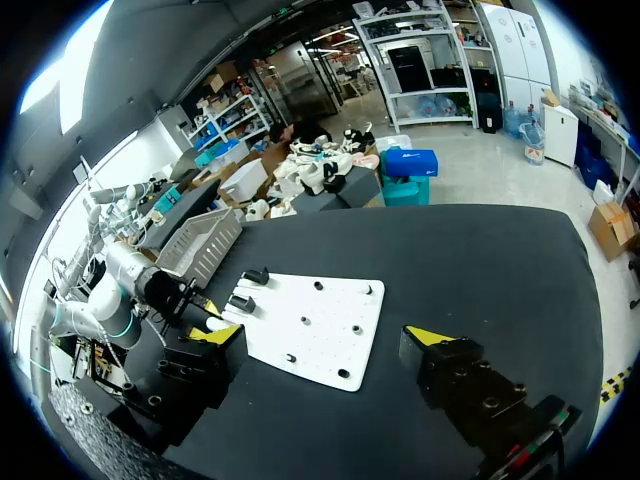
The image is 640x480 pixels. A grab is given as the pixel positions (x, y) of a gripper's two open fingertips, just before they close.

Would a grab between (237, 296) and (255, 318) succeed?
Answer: Yes

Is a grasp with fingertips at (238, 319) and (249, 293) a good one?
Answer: Yes

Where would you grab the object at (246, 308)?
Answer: [[240, 320], [252, 293]]

